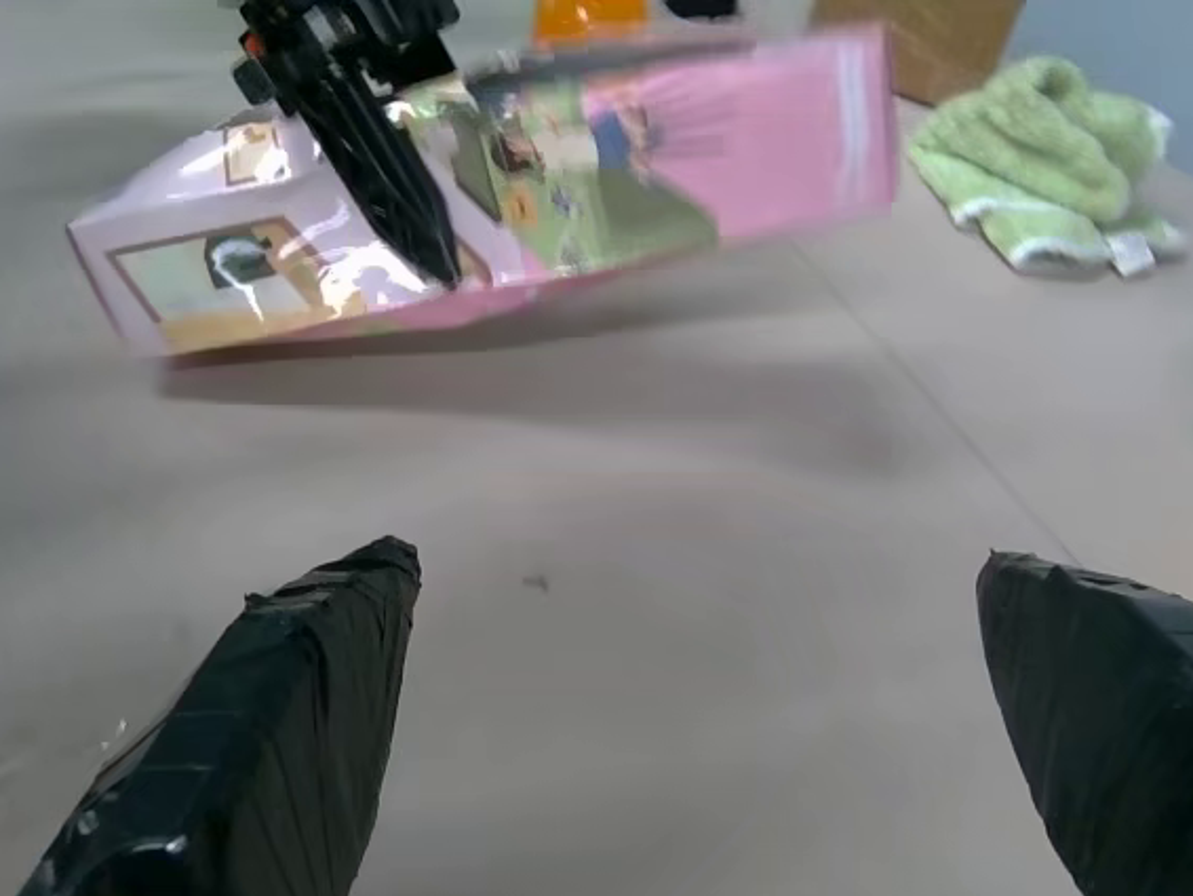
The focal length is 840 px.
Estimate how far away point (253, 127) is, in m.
0.28
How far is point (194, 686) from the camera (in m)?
0.07
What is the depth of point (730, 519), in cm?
30.1
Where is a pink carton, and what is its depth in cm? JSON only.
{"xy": [605, 163], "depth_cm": 28.9}
